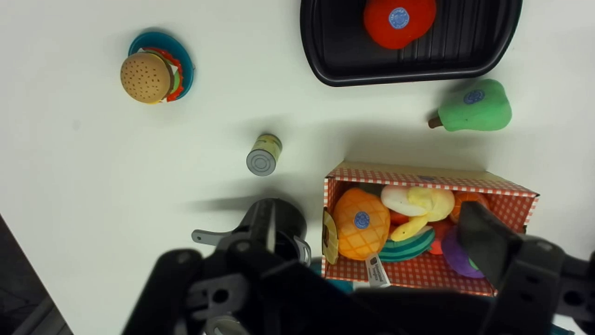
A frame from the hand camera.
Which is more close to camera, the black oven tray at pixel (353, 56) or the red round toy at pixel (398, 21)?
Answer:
red round toy
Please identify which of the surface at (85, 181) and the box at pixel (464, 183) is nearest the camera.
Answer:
box at pixel (464, 183)
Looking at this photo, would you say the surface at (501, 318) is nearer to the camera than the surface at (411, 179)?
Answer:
yes
